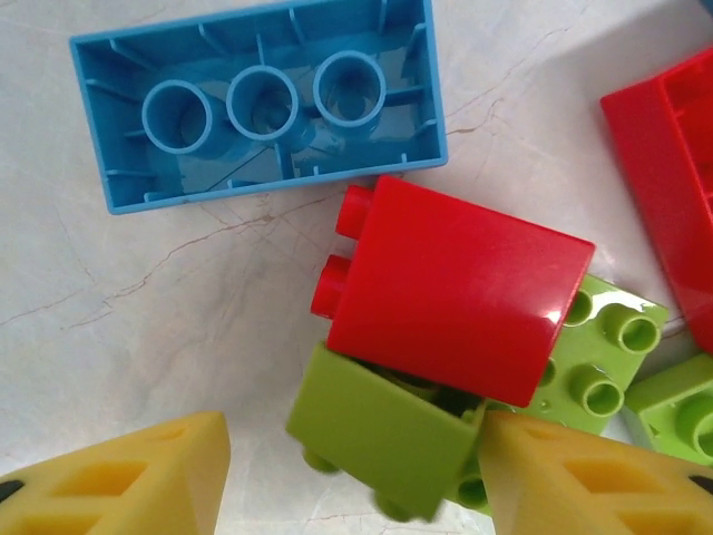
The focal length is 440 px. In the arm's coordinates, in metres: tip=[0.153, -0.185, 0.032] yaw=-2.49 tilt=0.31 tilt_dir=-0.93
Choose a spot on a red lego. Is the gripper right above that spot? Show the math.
Red lego: at (453, 294)
Where the gripper would land: (353, 434)
Offset right in the picture ~ 0.017 m
Offset up in the picture ~ 0.034 m
Picture right, in the arm's axes = (cos(yaw), sin(yaw)) = (cos(-2.49), sin(-2.49)) = (-0.795, -0.606)
Picture up, in the arm's axes = (-sin(yaw), cos(yaw)) = (0.606, -0.795)
Move = offset right * picture right + offset up * picture up = 0.017 * (-0.795, -0.606) + 0.034 * (0.606, -0.795) = (0.007, -0.037) m
New position = tip + move = (0.153, -0.185) + (0.007, -0.037) = (0.160, -0.222) m
Distance to move = sqrt(0.007**2 + (-0.037)**2) = 0.038 m
Lined up (within 0.02 m)? 0.038 >= 0.02, so no
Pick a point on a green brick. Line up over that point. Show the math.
Green brick: at (360, 424)
Where the gripper would land: (353, 434)
Offset right in the picture ~ 0.001 m
Offset up in the picture ~ 0.009 m
Picture right, in the arm's axes = (cos(yaw), sin(yaw)) = (cos(-2.49), sin(-2.49)) = (-0.795, -0.606)
Picture up, in the arm's axes = (-sin(yaw), cos(yaw)) = (0.606, -0.795)
Move = offset right * picture right + offset up * picture up = 0.001 * (-0.795, -0.606) + 0.009 * (0.606, -0.795) = (0.005, -0.008) m
New position = tip + move = (0.153, -0.185) + (0.005, -0.008) = (0.158, -0.193) m
Distance to move = sqrt(0.005**2 + (-0.008)**2) = 0.009 m
Already lined up (within 0.02 m)? 0.009 < 0.02, so yes
